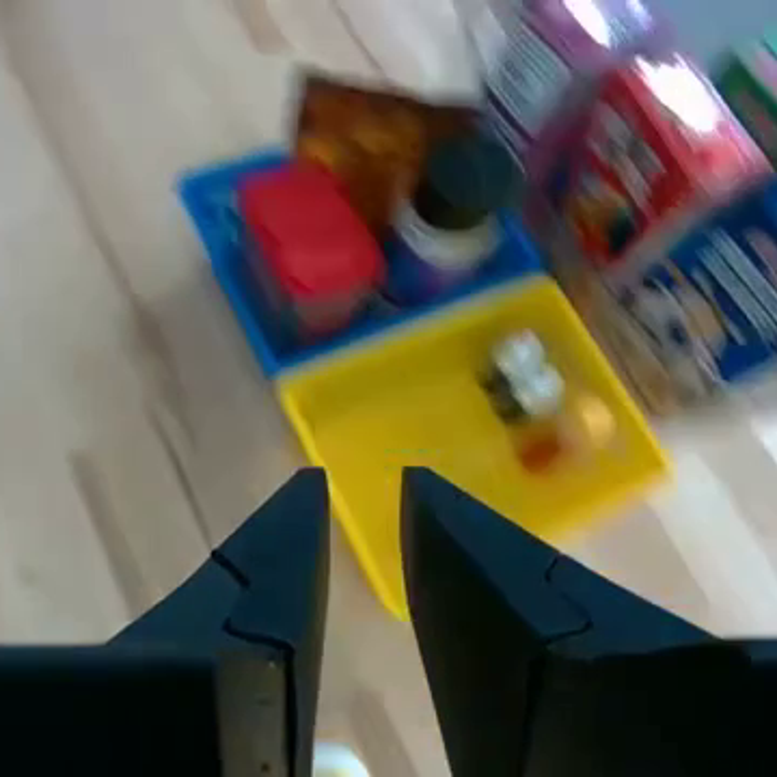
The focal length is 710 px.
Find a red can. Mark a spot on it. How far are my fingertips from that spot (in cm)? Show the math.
Where the fingertips would meet: at (381, 504), depth ≈ 10.9 cm
Red can: at (318, 255), depth ≈ 30.0 cm
Ahead = object depth − fingertip depth = 30.0 − 10.9 = 19.1 cm
Right of the fingertips ≈ -0.8 cm
Down from the fingertips ≈ -7.3 cm
Total distance = √(ahead² + right² + down²) = √(19.1² + (-0.8)² + (-7.3)²) = 20.5 cm
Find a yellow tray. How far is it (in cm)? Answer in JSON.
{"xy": [389, 411], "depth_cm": 36.7}
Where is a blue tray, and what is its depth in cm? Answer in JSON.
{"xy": [208, 186], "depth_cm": 34.1}
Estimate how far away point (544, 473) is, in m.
0.362
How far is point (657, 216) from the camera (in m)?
0.321
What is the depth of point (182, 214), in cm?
39.9
